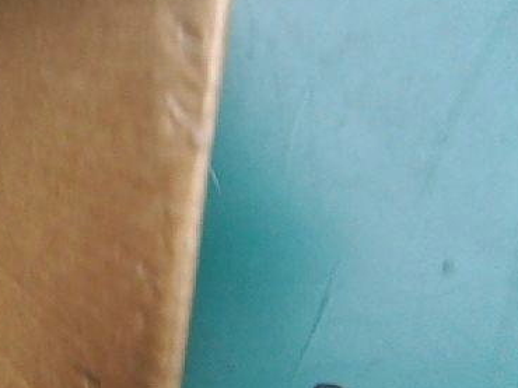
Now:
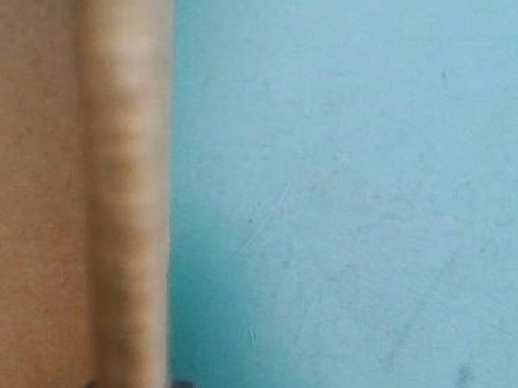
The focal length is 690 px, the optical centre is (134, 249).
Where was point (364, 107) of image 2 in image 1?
out of view
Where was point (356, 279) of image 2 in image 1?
[367, 53]
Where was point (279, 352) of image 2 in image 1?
[263, 194]
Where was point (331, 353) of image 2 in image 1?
[341, 179]
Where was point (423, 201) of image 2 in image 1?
out of view
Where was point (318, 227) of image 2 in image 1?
out of view
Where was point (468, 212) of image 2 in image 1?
out of view
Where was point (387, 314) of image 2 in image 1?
[421, 100]
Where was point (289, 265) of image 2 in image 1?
[257, 53]
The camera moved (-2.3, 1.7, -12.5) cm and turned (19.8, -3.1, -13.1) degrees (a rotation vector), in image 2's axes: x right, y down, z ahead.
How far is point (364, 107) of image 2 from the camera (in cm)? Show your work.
Match in image 1: out of view, so can't triangulate
Estimated depth: about 34.7 cm
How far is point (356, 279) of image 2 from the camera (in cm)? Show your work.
Match in image 1: (367, 53)
Lens distortion: small
Without the rotation = (367, 53) rotated by (-19.8, 3.1, 13.1) degrees = (415, 355)
Shift in y = 355 - 279 = 76 px
Pixels from centre = 355 - 249 = 106 px
Depth = (focal length * move down - pixels from centre * move ahead) / shift = (690 * 1.7 - 106 * (-12.5)) / 76 = (1173 - (-1325)) / 76 = 2498 / 76 = 32.9 cm
